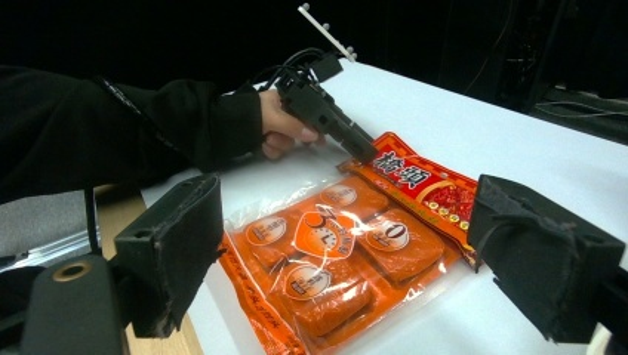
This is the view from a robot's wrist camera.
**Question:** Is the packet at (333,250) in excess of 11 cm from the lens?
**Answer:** yes

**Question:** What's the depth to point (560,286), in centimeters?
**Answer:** 6.5

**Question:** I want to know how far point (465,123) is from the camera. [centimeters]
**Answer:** 45.7

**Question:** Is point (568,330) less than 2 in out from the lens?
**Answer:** no

